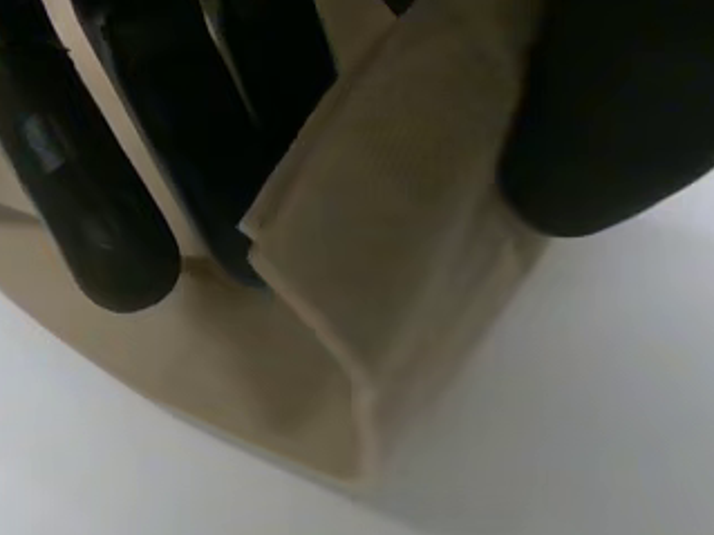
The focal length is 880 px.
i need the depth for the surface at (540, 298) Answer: 0.21 meters
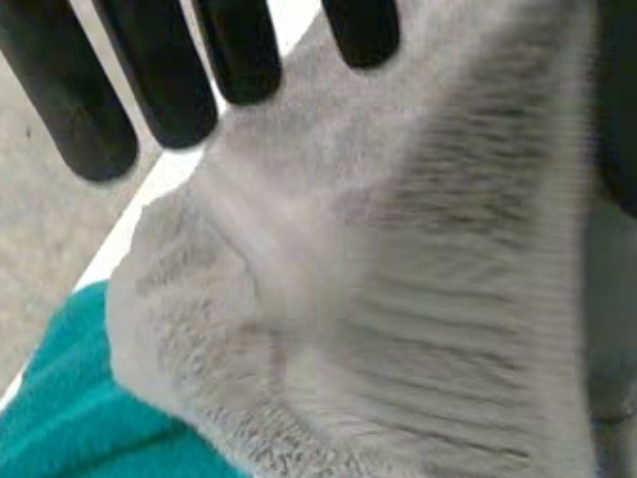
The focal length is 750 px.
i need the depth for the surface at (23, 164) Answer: 0.60 meters
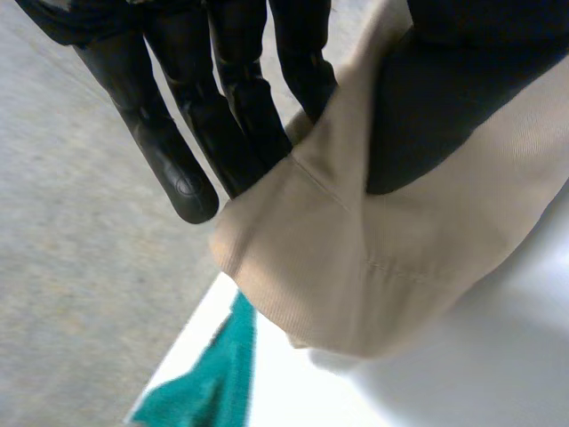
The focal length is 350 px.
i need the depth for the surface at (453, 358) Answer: 0.16 meters
